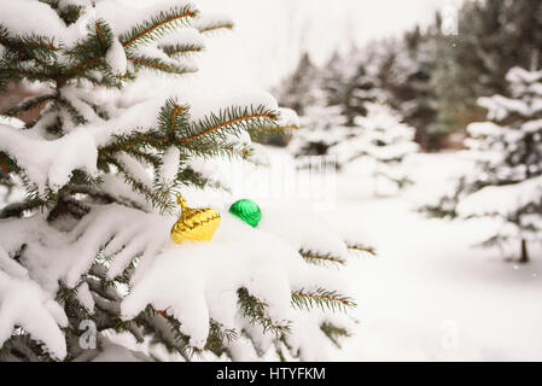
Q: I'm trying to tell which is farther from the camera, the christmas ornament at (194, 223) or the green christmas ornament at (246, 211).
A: The green christmas ornament.
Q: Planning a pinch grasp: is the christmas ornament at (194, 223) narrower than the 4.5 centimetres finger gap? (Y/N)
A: N.
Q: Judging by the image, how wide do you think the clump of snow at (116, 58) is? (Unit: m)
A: Around 0.026 metres.
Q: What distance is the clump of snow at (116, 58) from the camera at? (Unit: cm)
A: Around 56.0 centimetres.
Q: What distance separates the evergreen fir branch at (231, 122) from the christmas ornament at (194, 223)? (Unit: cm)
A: Around 14.3 centimetres.
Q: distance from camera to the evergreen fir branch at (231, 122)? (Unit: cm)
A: Around 54.3 centimetres.
